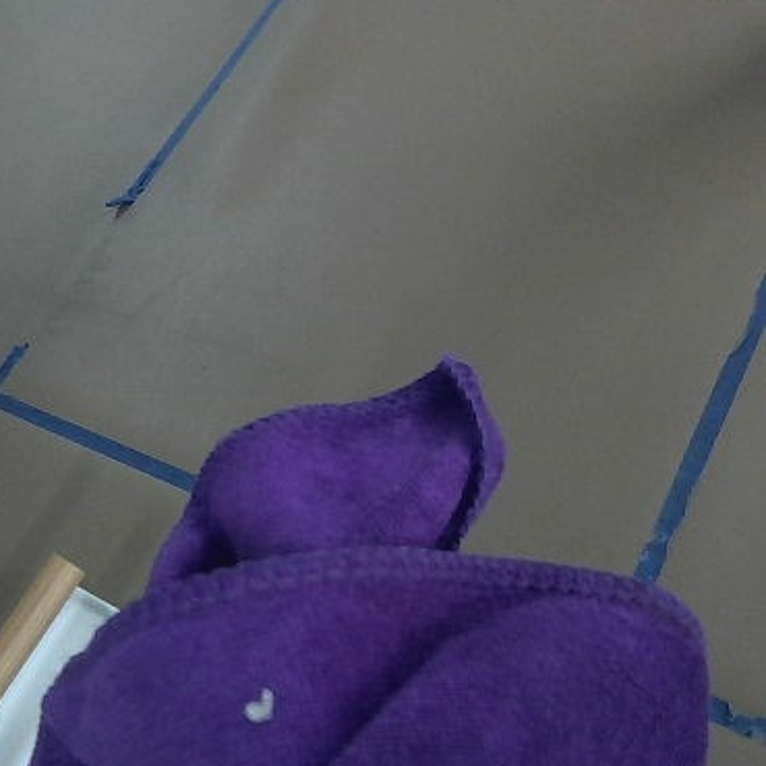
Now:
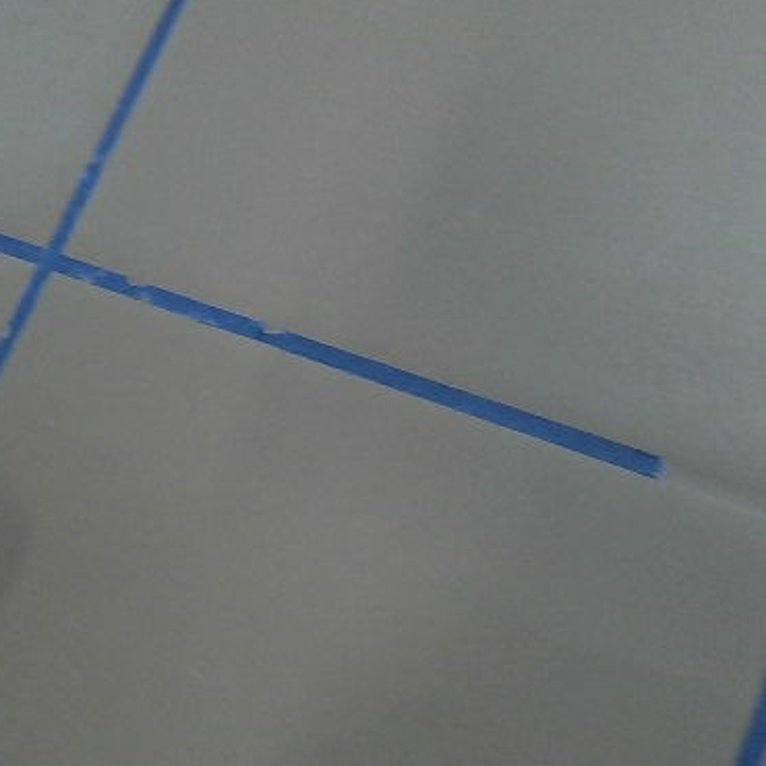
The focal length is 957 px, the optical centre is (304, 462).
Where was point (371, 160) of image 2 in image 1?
out of view
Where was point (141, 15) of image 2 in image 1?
[707, 369]
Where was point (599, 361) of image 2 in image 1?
out of view
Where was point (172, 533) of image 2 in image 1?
out of view
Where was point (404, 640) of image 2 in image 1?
out of view
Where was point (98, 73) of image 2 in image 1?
[656, 434]
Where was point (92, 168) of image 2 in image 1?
[661, 552]
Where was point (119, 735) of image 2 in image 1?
out of view
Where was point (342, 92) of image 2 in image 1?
out of view
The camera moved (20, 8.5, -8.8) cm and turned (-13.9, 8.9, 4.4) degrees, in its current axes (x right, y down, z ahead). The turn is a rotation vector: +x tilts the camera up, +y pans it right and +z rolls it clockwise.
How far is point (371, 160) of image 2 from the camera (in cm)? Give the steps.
Match in image 1: out of view, so can't triangulate
Depth by eye ≈ 48.0 cm
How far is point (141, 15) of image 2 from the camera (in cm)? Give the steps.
Match in image 1: (707, 369)
Lens distortion: small
With the camera's turn undone = (707, 369) rotated by (13.9, -8.9, -4.4) degrees = (541, 109)
Parallax in x = 541 - 141 = 400 px
Pixels from centre = 541 - 304 = 237 px
Depth = (focal length * move right - pixels from centre * move ahead) / parallax = (957 * 20 - 237 * (-8.8)) / 400 = (19140 - (-2085.6)) / 400 = 21225.6 / 400 = 53.1 cm
